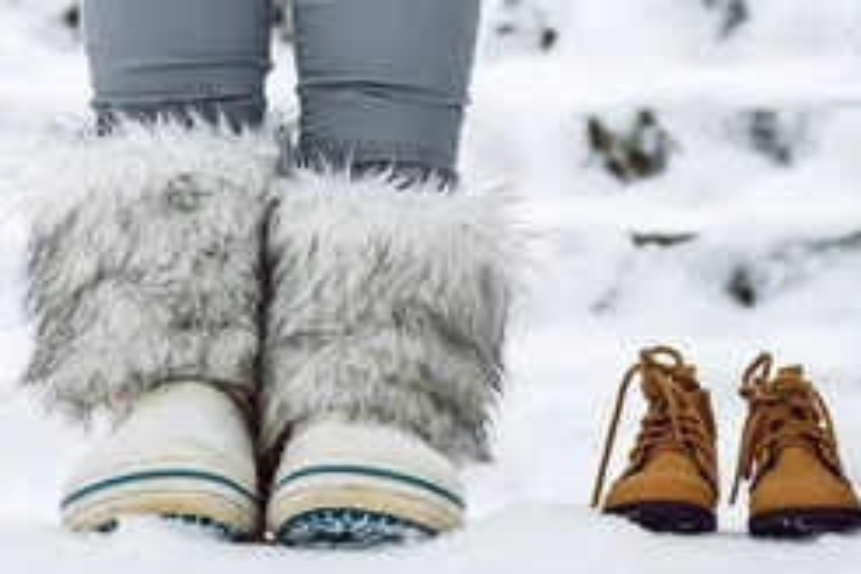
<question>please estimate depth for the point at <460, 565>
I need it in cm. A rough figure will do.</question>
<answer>That's 156 cm.</answer>
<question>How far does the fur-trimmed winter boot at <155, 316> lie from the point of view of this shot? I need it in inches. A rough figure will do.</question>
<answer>I'd say 66 in.</answer>
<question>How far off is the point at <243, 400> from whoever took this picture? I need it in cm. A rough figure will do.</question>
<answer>About 170 cm from the camera.</answer>
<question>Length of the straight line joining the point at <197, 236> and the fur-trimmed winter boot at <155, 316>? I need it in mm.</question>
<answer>Roughly 50 mm in a straight line.</answer>
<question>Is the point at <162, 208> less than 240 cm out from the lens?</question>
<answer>yes</answer>
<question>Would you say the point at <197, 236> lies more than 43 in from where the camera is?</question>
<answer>yes</answer>
